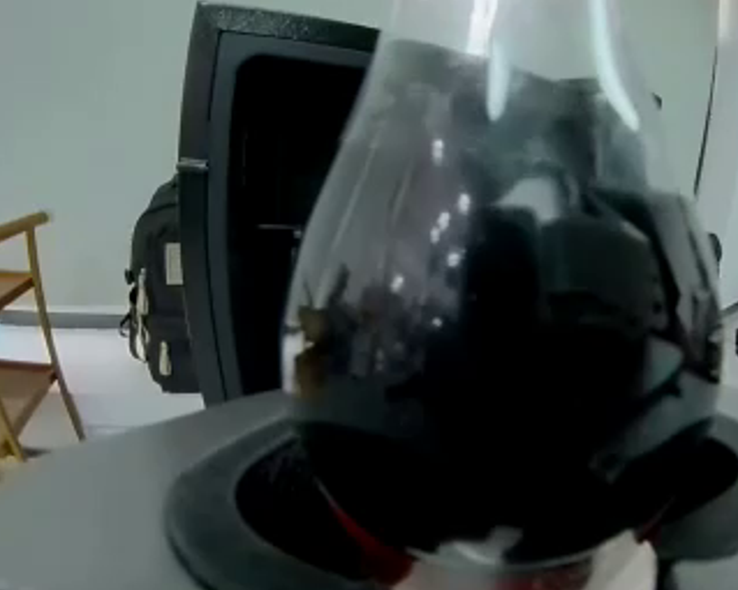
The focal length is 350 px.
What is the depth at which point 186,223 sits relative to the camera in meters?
0.252

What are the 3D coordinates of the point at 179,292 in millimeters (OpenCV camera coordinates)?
(-403, 7, 768)

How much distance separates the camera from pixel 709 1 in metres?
0.897

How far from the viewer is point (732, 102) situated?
1.087m

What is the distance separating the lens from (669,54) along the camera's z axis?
3.312 feet

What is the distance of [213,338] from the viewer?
0.959ft

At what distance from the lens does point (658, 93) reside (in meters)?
1.092

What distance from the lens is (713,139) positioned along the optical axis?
1259mm

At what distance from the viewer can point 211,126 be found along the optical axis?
0.228 m

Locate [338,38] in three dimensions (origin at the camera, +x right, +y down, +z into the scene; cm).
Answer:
(-3.4, -17.8, 21.5)

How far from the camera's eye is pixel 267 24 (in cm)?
20.5
